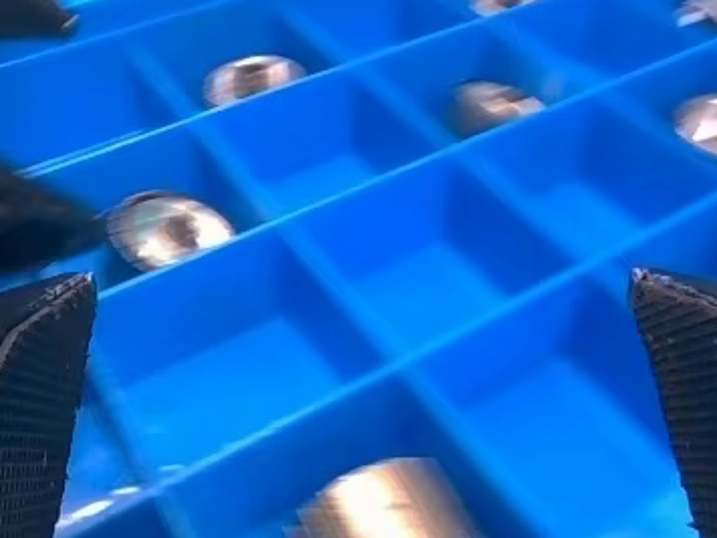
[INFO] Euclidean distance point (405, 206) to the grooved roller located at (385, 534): 3.8 inches
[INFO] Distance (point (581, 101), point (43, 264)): 6.5 inches
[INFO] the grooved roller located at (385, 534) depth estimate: 6.0 inches
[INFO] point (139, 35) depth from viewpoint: 9.7 inches
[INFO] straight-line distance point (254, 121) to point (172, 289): 2.8 inches
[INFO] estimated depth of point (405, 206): 8.7 inches
